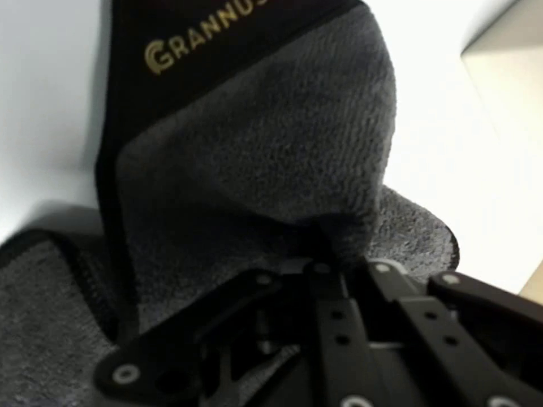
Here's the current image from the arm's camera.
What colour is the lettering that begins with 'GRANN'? Gold or yellowish
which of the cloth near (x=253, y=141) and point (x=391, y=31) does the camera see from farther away point (x=391, y=31)
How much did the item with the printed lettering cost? The photo gives no way to tell what it cost.
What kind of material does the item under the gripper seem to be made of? It seems to be made of a soft, fuzzy fabric, like microfibre or terry.
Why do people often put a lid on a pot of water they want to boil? The lid traps heat, so the water comes to the boil faster.
